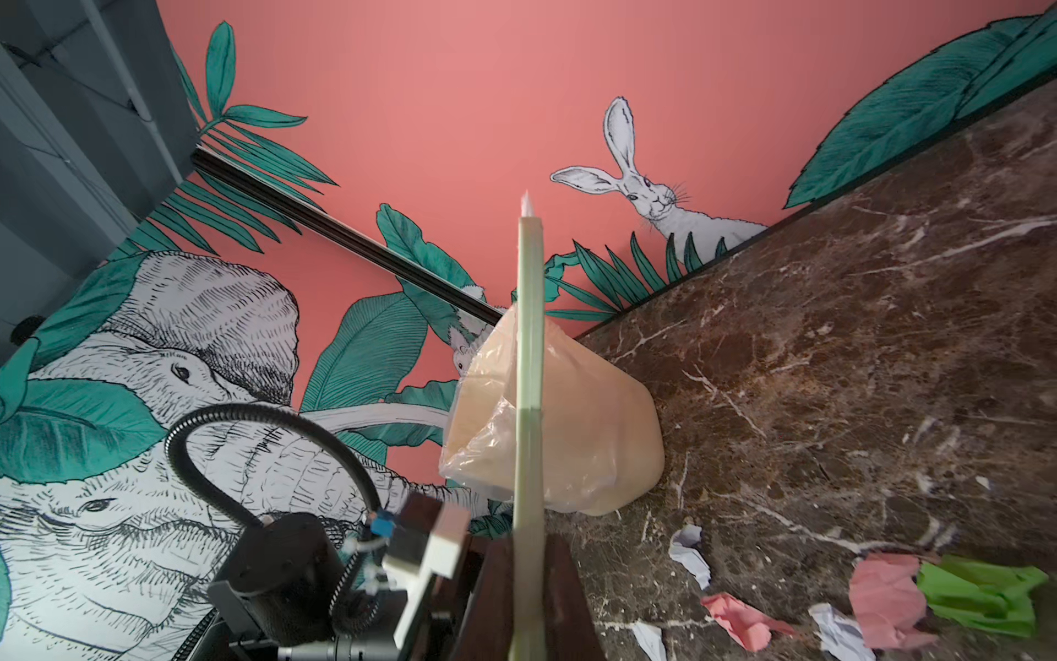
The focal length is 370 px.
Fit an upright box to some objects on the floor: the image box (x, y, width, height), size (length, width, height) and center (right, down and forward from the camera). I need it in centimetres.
pink crumpled paper: [849, 553, 89, 97], [6.1, 3.0, 2.9], [26.2, 18.2, 26.2] cm
pink crumpled paper: [701, 593, 95, 59], [7.2, 3.3, 1.6], [20.3, 25.7, 34.3] cm
white crumpled paper: [668, 525, 43, 66], [4.3, 4.2, 2.6], [18.6, 23.4, 41.0] cm

